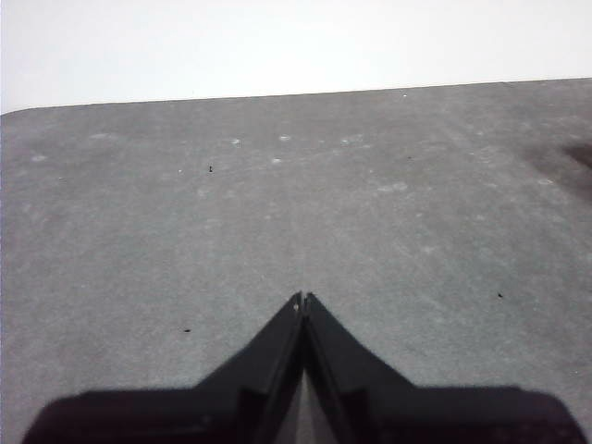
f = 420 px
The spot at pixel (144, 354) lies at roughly 10 inches from the camera.
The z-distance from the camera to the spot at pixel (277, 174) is 18 inches.
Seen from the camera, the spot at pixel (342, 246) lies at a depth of 14 inches.
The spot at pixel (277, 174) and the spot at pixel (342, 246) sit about 6 inches from each other.
